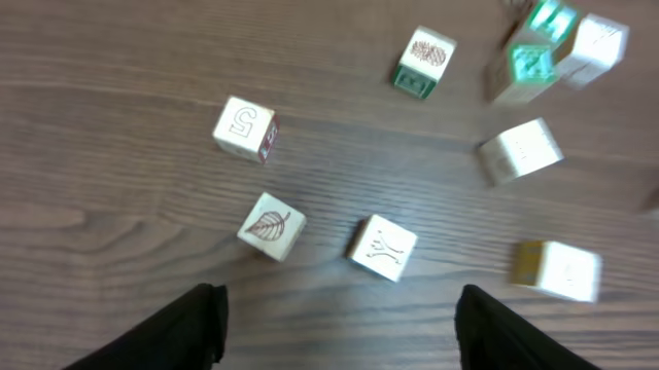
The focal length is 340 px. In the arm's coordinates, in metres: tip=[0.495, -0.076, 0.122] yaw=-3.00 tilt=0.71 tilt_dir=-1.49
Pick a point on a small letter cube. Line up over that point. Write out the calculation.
Small letter cube: at (381, 252)
Spot straight below the gripper: (319, 286)
Error right in the picture ≈ 0.035 m
Error up in the picture ≈ 0.020 m
Picture right, in the arm's axes = (cos(yaw), sin(yaw)) = (cos(-3.00), sin(-3.00)) = (-0.990, -0.141)
Picture up, in the arm's axes = (-sin(yaw), cos(yaw)) = (0.141, -0.990)
Move = error right × picture right + error up × picture up = 0.035 × (-0.990, -0.141) + 0.020 × (0.141, -0.990) = (-0.032, -0.025) m
Goal = tip + move = (0.495, -0.076) + (-0.032, -0.025) = (0.463, -0.101) m
Distance to move = √((-0.032)² + (-0.025)²) = 0.041 m
Lined up to begin with (within 0.02 m)? 0.041 ≥ 0.02, so no
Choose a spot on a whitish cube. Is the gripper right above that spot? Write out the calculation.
Whitish cube: at (522, 150)
Spot straight below the gripper: (319, 286)
Error right in the picture ≈ 0.127 m
Error up in the picture ≈ 0.086 m
Picture right, in the arm's axes = (cos(yaw), sin(yaw)) = (cos(-3.00), sin(-3.00)) = (-0.990, -0.141)
Picture up, in the arm's axes = (-sin(yaw), cos(yaw)) = (0.141, -0.990)
Move = error right × picture right + error up × picture up = 0.127 × (-0.990, -0.141) + 0.086 × (0.141, -0.990) = (-0.114, -0.103) m
Goal = tip + move = (0.495, -0.076) + (-0.114, -0.103) = (0.381, -0.179) m
Distance to move = √((-0.114)² + (-0.103)²) = 0.154 m
Lined up (within 0.02 m)? 0.154 ≥ 0.02, so no
